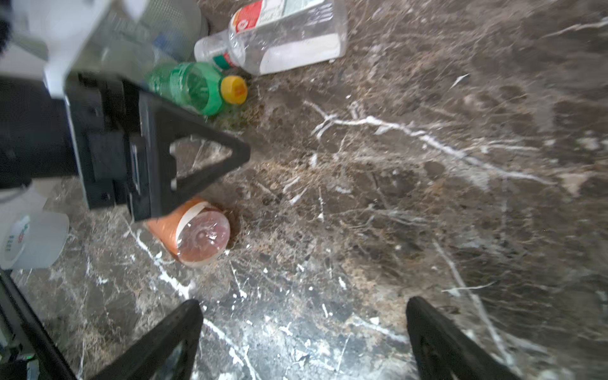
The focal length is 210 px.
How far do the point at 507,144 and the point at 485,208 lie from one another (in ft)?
0.172

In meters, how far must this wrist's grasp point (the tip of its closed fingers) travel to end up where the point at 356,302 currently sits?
0.105

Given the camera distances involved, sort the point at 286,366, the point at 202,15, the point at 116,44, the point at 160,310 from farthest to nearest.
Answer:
the point at 202,15 > the point at 116,44 > the point at 160,310 > the point at 286,366

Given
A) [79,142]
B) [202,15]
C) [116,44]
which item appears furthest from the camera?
[202,15]

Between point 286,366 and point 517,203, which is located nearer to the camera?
point 517,203

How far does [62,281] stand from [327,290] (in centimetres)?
45.9

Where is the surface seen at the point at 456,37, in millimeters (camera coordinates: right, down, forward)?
(151, -137, 207)

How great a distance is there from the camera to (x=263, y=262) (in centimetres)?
22.4

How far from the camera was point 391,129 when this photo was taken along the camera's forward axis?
0.208 meters

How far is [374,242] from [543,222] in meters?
0.116

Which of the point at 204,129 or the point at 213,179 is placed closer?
the point at 204,129

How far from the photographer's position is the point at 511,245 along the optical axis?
15.3 cm

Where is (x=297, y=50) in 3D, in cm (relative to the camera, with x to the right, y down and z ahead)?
(-0.6, -14.4, 23.8)

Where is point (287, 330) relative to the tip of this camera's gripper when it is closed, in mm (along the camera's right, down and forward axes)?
(-15, 72, 102)

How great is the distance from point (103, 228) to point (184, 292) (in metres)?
0.218

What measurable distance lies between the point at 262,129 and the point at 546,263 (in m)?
0.278

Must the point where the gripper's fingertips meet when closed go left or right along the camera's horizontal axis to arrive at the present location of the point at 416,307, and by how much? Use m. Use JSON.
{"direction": "right", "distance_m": 0.046}

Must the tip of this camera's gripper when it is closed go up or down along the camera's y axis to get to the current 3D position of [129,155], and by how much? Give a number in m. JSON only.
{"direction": "up", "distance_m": 0.068}

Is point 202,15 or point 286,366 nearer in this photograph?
point 286,366

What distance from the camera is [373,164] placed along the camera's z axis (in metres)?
0.206

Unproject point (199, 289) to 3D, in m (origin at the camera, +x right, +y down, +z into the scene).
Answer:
(-0.119, 0.109, 0.246)

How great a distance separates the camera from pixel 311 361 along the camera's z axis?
0.183m

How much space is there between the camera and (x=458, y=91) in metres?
0.194

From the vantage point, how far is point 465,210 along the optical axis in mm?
169

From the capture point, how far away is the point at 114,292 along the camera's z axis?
30.0 centimetres

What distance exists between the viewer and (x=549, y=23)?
0.180 m

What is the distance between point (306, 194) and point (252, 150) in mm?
97
